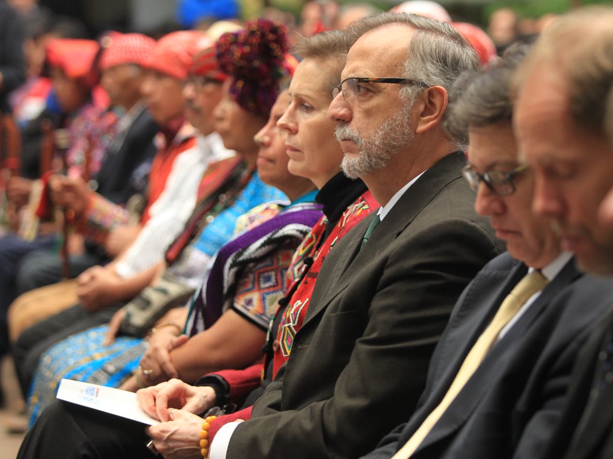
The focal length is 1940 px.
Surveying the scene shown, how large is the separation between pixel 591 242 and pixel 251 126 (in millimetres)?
4584

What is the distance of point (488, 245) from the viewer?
4.35 metres

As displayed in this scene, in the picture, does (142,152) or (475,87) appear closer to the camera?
(475,87)

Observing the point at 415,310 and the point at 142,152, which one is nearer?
the point at 415,310

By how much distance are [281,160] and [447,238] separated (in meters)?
2.50

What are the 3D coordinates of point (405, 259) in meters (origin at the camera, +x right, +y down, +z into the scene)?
(0.22, 0.07, 4.35)

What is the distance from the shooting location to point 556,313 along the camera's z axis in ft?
11.4

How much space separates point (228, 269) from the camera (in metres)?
6.48

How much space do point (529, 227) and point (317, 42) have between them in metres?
2.55

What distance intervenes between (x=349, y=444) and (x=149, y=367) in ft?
8.20

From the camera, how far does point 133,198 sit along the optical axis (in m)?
10.9

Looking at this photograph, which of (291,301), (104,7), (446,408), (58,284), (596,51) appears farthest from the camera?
(104,7)

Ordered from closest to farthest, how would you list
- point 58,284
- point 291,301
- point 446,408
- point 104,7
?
point 446,408 < point 291,301 < point 58,284 < point 104,7

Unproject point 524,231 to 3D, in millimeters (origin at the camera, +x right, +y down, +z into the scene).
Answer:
(418, 4, 3716)

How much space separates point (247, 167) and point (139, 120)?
3758 millimetres

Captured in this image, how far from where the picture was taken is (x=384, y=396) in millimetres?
4254

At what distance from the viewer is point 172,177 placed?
9.71m

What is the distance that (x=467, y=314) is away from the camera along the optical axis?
4.02 metres

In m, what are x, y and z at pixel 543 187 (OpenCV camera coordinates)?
(0.39, -0.07, 3.22)

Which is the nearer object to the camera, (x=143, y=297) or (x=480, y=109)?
(x=480, y=109)

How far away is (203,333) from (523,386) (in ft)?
10.0

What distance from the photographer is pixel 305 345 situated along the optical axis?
4953 millimetres

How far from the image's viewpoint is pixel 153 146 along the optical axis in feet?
38.0
